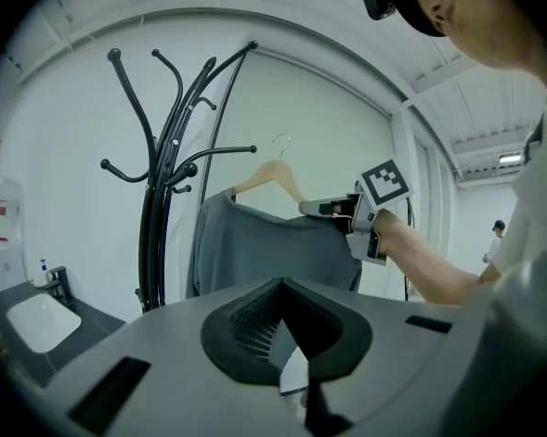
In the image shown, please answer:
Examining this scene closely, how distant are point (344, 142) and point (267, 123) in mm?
565

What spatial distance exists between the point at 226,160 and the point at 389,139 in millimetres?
1523

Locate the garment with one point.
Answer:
[260,248]

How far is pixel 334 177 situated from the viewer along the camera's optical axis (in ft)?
2.799

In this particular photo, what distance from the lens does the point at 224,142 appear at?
0.677 metres

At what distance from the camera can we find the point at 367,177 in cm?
17.2

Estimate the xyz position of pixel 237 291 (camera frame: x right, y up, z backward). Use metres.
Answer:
(-0.024, -0.048, -0.084)

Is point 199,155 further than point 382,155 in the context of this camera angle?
No

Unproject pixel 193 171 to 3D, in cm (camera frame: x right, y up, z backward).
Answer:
(-11.5, 6.7, -18.1)

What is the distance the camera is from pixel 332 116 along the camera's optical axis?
0.842m

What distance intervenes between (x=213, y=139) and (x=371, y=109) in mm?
1443

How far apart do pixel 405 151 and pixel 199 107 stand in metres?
1.669

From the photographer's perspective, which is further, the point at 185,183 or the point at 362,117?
the point at 362,117

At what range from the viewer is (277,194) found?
0.757m

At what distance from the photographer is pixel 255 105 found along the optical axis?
705mm

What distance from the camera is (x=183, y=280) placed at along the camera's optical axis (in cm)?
53.8

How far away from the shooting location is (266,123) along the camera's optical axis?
2.386 ft

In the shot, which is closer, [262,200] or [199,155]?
[199,155]
